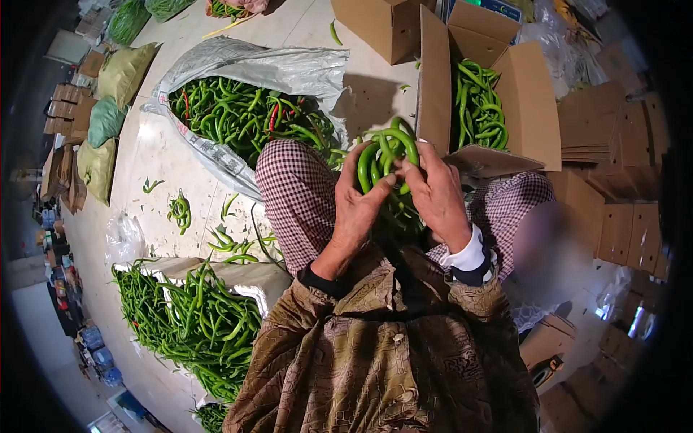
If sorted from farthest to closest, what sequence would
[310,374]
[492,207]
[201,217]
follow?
[201,217] > [492,207] > [310,374]

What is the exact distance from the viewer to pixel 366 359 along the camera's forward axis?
0.698 feet

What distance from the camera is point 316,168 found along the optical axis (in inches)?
13.60

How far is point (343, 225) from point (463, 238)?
158 mm

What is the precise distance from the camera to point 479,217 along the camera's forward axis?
1.241 ft

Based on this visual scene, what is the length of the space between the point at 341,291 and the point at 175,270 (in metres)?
0.708

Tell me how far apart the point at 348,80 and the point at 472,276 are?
723mm

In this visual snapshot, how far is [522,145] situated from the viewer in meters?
0.362

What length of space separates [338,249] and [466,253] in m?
0.171

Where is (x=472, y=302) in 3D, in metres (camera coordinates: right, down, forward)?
(0.196, 0.144, 0.260)

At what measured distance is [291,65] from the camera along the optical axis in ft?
1.734

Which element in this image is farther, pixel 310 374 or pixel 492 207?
pixel 492 207

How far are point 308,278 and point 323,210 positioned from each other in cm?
11.5

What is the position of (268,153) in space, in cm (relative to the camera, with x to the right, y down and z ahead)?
(-10.8, -7.9, 32.4)

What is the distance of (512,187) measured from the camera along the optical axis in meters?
0.310

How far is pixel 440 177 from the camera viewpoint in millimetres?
238

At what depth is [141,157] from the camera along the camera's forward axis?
0.944 m

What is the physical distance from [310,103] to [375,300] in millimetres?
632

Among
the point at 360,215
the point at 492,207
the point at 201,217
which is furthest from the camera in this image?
the point at 201,217

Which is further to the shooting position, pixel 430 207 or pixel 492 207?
pixel 492 207

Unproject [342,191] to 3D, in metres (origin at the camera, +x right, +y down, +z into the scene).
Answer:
(0.005, -0.017, 0.304)

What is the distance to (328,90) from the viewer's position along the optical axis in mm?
510
